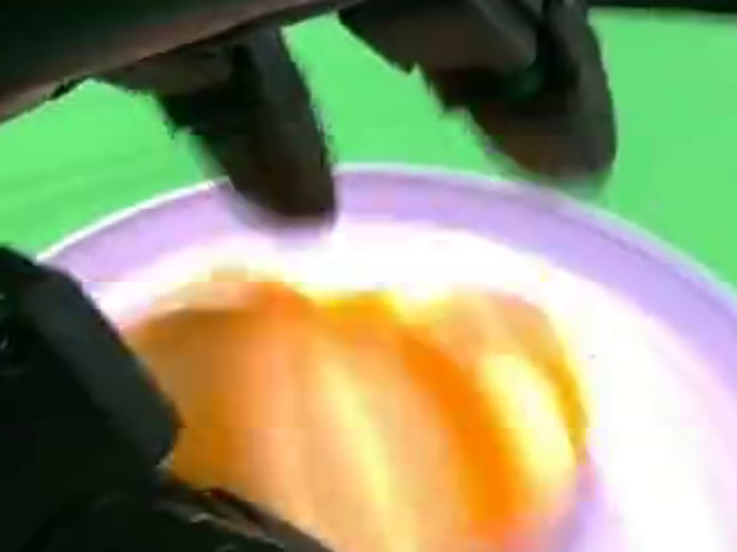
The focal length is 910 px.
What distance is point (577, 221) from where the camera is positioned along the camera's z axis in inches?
9.90

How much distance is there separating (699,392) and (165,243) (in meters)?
0.15

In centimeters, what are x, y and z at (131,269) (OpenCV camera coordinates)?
(-6.3, -0.2, 24.7)

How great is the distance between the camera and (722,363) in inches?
8.67

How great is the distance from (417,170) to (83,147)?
5.32 inches

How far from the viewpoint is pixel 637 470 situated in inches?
8.16

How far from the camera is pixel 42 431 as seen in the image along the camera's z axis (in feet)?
0.31

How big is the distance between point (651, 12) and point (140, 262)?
0.67m

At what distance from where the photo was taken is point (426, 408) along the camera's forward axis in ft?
0.52

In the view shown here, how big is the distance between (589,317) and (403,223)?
6.2 cm

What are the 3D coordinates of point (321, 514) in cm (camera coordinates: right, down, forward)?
(-0.7, 3.7, 14.6)

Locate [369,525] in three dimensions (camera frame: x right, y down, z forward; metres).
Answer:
(0.000, 0.040, 0.147)

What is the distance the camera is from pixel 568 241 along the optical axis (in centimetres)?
25.3

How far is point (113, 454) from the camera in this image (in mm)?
99

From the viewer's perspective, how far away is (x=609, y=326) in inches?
9.42

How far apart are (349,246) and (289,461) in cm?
12.2

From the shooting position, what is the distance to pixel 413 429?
15.6 cm
